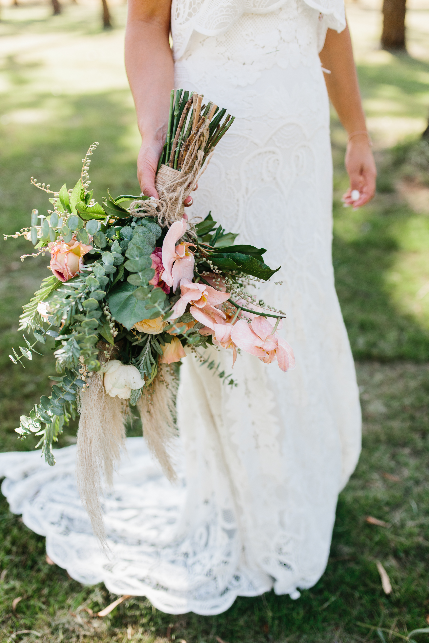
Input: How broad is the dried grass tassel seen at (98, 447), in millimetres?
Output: I'd say 75 millimetres.
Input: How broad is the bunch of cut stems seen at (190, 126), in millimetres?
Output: I'd say 99 millimetres.
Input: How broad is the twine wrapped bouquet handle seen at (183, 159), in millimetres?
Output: I'd say 76 millimetres.
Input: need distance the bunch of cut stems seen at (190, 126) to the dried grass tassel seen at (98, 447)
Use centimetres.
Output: 56.0 centimetres or so.
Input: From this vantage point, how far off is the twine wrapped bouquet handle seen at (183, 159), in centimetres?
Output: It's 114.1 centimetres away.
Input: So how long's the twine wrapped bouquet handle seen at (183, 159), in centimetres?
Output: Looks like 22.0 centimetres.
